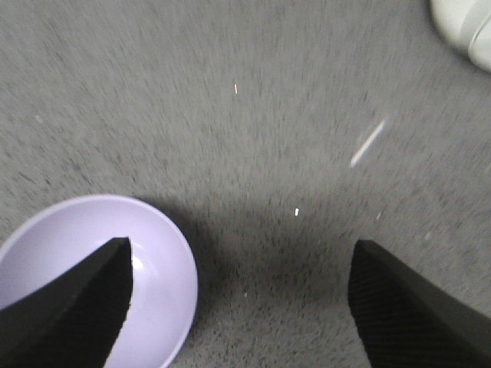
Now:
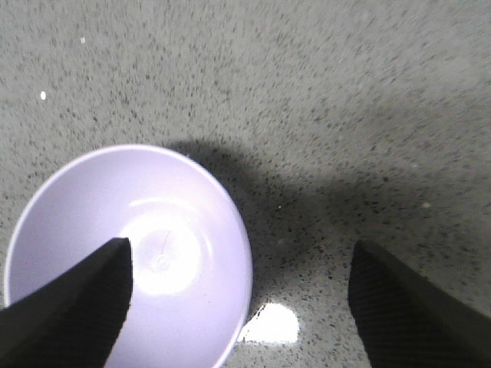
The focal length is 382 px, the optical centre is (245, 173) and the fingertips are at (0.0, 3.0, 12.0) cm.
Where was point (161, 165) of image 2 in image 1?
[119, 212]
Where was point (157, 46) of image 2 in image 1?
[106, 126]
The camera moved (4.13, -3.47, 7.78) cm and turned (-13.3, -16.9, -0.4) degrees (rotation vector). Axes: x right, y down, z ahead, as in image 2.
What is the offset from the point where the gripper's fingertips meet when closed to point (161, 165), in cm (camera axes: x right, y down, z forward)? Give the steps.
Match in image 1: (119, 212)
Lens distortion: small
Corrected for the turn = (119, 212) rotated by (13.3, 16.9, 0.4) degrees = (236, 122)
Disparity in x = 236 − 161 = 75 px
Pixels from centre = 236 − 245 = -9 px
Depth = (focal length × move right − pixels from centre × move ahead) / disparity = (382 × 4.13 − (-9) × 7.78) / 75 = (1577.66 − (-70.02)) / 75 = 1647.68 / 75 = 22.0 cm
Right of the camera = (x − centre x) × depth / focal length = (161 − 245) × 22.0 / 382 = -4.8 cm
Down from the camera = (y − centre y) × depth / focal length = (165 − 173) × 22.0 / 382 = -0.5 cm
From the fingertips = (right, down, depth) − fingertips = (-4.8, -0.5, 22.0) − (0.0, 3.0, 12.0) = (-4.8, -3.5, 10.0) cm
Is that point where the fingertips would close? no
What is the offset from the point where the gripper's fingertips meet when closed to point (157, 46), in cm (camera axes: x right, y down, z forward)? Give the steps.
Match in image 1: (106, 126)
Lens distortion: small
Corrected for the turn = (106, 126) rotated by (13.3, 16.9, 0.4) degrees = (221, 36)
Disparity in x = 221 − 157 = 64 px
Pixels from centre = 221 − 245 = -24 px
Depth = (focal length × move right − pixels from centre × move ahead) / disparity = (382 × 4.13 − (-24) × 7.78) / 64 = (1577.66 − (-186.72)) / 64 = 1764.38 / 64 = 27.6 cm
Right of the camera = (x − centre x) × depth / focal length = (157 − 245) × 27.6 / 382 = -6.4 cm
Down from the camera = (y − centre y) × depth / focal length = (46 − 173) × 27.6 / 382 = -9.2 cm
From the fingertips = (right, down, depth) − fingertips = (-6.4, -9.2, 27.6) − (0.0, 3.0, 12.0) = (-6.4, -12.2, 15.6) cm
Is that point where the fingertips would close? no
